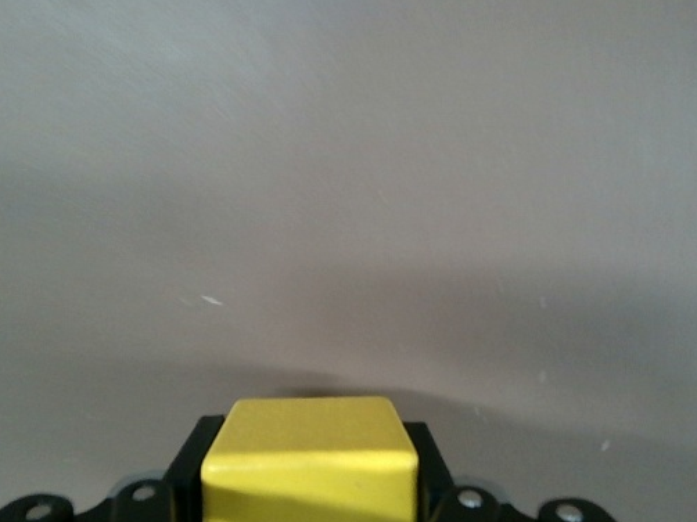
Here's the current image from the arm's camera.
Estimate the extra distance from the camera to pixel (505, 61) compared with the block at (306, 481). Measure in cm.
Answer:
4.6 centimetres
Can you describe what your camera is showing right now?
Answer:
A smooth, dull grey surface with a few pale specks fills most of the view, and at the bottom edge a yellow block-shaped object sits between black parts with round metal fasteners.
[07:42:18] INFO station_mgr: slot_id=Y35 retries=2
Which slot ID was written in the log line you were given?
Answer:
The slot ID in the log line is Y35.
Range to pixel (215, 265) (cm)?
Answer:
18.7 centimetres
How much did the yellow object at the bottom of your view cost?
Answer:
Can't tell from the photo.
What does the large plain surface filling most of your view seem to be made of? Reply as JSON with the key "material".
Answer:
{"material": "metal"}
how far is the block at (306, 481) from pixel (326, 175) in real life
Measure in cm.
Answer:
9.7 centimetres
